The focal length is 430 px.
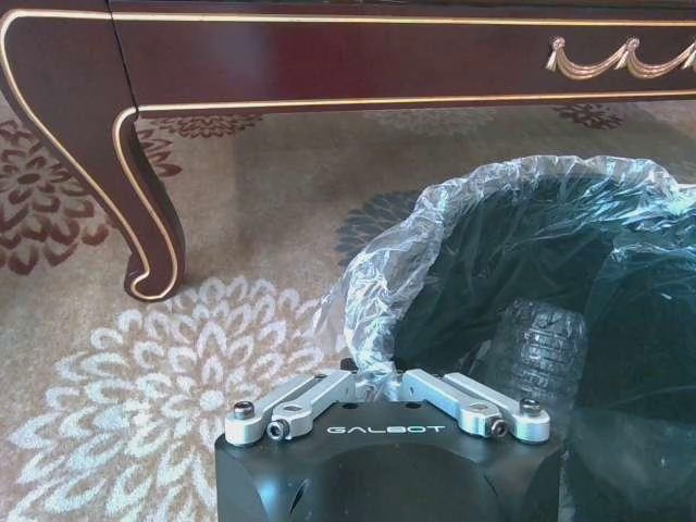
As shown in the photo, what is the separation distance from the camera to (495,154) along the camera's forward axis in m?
1.10

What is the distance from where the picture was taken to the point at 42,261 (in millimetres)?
723

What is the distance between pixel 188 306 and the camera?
0.68 meters

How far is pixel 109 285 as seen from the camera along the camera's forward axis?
0.70 meters

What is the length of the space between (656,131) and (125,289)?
1477 millimetres

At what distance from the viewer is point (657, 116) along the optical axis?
136.4cm

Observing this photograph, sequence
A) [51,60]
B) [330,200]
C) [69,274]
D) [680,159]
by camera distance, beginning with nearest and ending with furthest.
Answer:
[51,60] → [69,274] → [330,200] → [680,159]

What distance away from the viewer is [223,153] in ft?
3.31

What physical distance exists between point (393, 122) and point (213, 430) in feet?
3.08

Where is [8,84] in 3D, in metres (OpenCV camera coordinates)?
(-0.345, -0.185, 0.428)

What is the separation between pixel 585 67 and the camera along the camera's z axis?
22.19 inches

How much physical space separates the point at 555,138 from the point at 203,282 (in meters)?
1.02

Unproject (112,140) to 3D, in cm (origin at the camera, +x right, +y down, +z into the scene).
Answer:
(-27.5, -14.7, 48.9)

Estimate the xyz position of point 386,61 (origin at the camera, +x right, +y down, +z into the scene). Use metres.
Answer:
(0.041, -0.241, 0.498)

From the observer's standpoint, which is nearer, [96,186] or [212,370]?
[96,186]

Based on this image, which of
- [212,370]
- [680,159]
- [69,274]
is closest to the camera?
[212,370]

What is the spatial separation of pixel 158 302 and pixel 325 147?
0.58 metres

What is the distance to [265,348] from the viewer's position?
0.63m

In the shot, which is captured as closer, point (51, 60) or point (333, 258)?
point (51, 60)

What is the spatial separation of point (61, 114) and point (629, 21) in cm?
67.8

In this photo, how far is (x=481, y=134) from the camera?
46.49 inches

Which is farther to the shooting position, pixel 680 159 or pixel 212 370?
pixel 680 159

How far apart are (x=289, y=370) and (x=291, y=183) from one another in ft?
1.55
